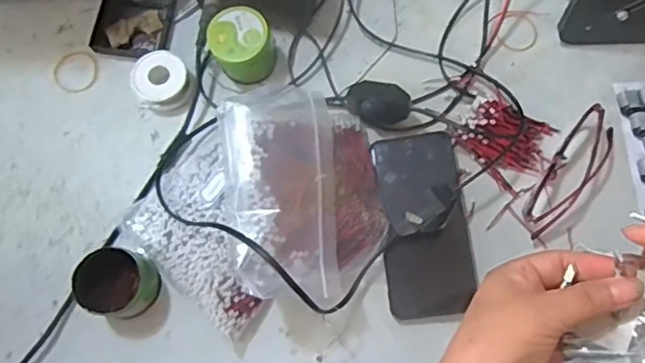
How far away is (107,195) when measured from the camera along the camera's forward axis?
0.563 meters

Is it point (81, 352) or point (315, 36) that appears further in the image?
point (315, 36)

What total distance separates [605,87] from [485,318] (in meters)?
0.359

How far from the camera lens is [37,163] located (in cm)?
57.4

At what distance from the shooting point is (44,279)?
0.547 meters

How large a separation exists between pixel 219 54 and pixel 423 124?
0.679 ft

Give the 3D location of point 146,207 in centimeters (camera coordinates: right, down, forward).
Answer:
(-15.6, 2.3, 52.5)

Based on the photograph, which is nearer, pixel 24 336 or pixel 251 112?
pixel 251 112

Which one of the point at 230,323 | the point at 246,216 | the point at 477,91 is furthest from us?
the point at 477,91

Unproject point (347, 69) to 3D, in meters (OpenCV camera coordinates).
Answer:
(0.026, -0.115, 0.584)

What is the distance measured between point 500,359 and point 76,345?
386 mm

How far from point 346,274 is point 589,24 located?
1.116 ft

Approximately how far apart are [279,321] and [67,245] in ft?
0.691

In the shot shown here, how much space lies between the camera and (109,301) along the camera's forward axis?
508 millimetres

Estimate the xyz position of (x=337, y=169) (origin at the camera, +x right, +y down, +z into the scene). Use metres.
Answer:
(0.014, -0.010, 0.491)

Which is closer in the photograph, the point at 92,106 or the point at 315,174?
the point at 315,174

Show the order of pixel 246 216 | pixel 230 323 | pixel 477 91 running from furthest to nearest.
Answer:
pixel 477 91, pixel 230 323, pixel 246 216

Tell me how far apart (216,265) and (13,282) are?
20.0 centimetres

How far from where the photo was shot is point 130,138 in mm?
574

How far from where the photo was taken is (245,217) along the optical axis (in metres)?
0.453

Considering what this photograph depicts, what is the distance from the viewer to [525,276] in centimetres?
33.7

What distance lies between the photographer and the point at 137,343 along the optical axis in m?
0.526

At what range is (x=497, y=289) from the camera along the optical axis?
33.3 cm
